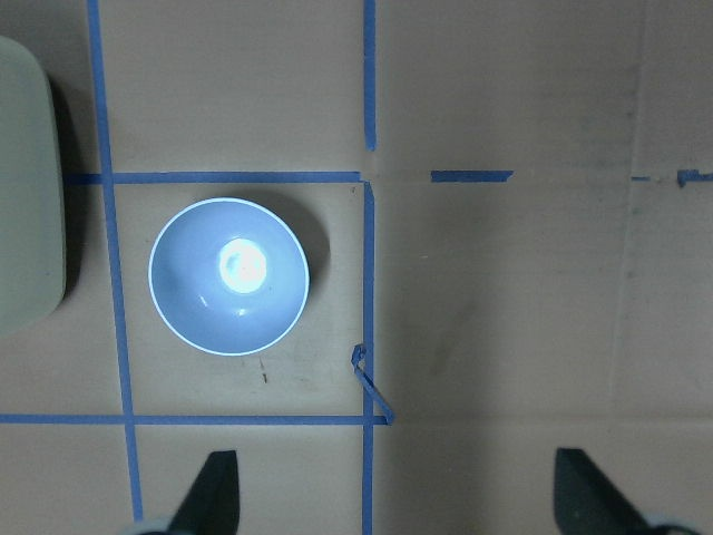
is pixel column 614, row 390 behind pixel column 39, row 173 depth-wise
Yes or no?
yes
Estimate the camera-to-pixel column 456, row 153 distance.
~46.4 centimeters
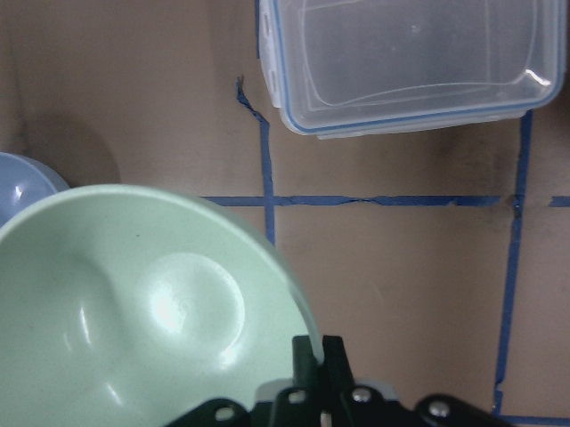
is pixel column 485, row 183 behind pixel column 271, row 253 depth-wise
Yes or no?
yes
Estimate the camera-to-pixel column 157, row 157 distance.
~41.4 centimeters
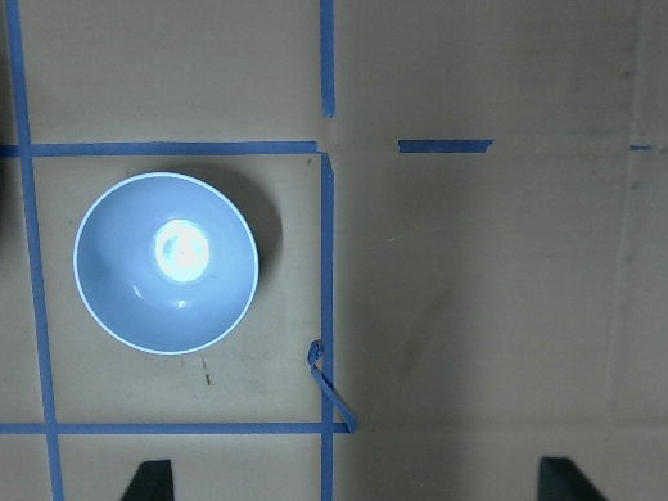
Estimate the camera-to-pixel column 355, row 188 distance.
~47.5 centimeters
